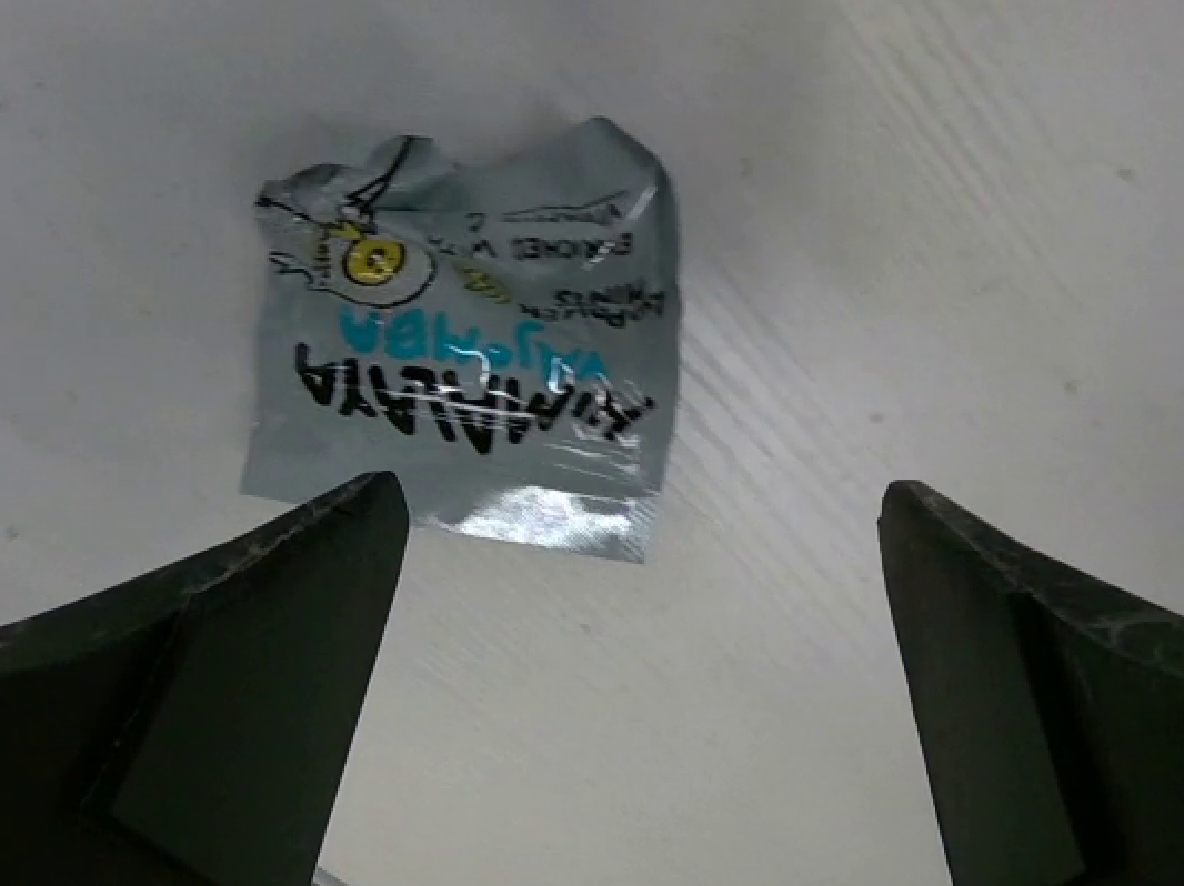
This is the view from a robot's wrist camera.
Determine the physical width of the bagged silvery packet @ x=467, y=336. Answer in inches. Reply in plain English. Width-wise, the bagged silvery packet @ x=467, y=336 comes in at 3.4 in.
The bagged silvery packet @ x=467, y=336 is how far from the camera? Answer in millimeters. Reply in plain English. From the lens, the bagged silvery packet @ x=467, y=336 is about 175 mm away.
